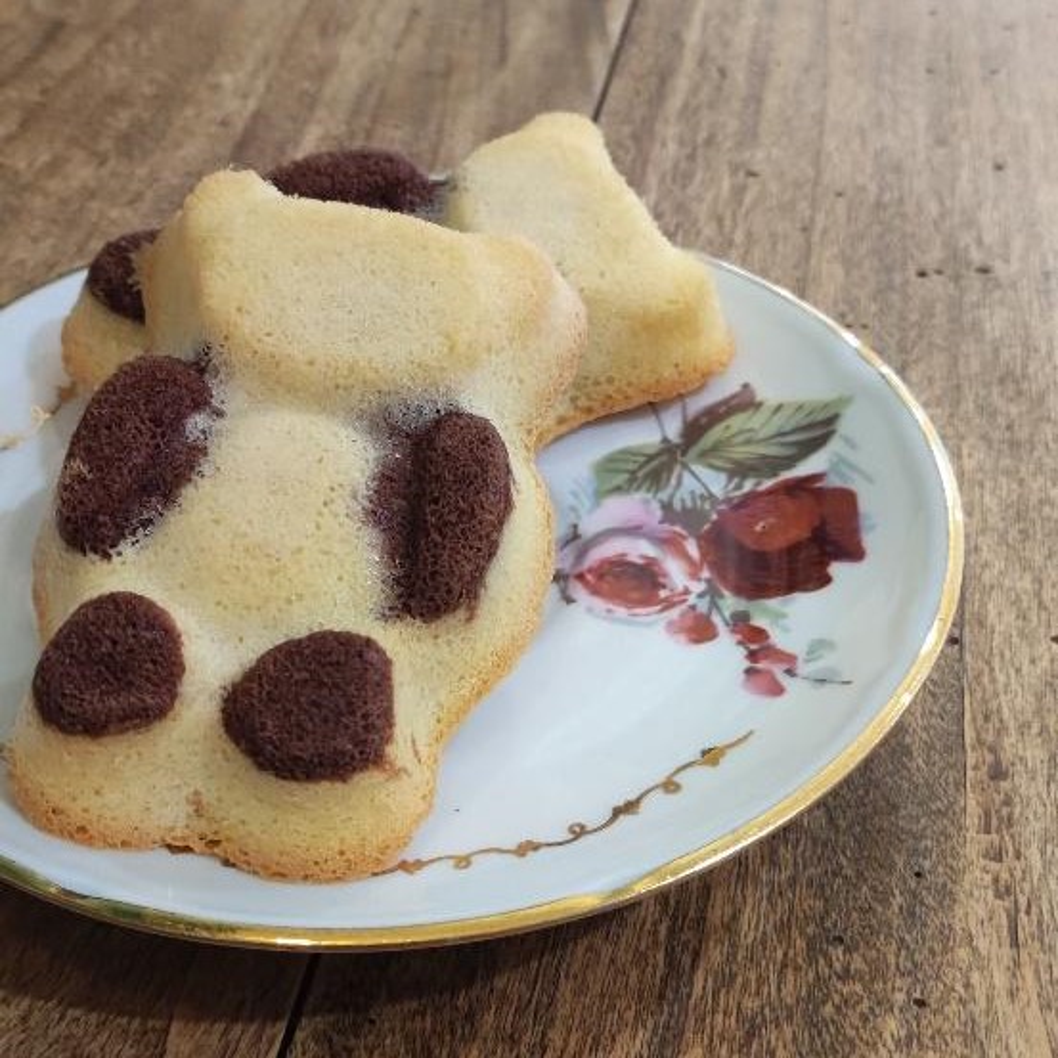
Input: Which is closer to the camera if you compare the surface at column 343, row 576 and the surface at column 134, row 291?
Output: the surface at column 343, row 576
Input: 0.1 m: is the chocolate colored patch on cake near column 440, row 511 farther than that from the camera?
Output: yes
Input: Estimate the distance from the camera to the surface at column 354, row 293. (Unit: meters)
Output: 0.364 m
